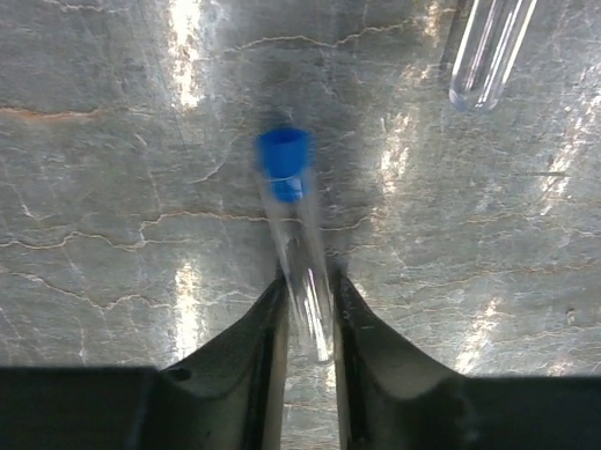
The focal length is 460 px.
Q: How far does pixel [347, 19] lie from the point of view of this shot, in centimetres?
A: ~11 centimetres
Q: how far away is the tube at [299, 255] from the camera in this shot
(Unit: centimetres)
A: ~14 centimetres
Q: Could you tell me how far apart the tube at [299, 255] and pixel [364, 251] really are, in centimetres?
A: ~2 centimetres
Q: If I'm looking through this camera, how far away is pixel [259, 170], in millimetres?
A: ~127 millimetres
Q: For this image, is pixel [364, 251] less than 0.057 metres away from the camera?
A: no
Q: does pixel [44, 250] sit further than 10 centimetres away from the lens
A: yes
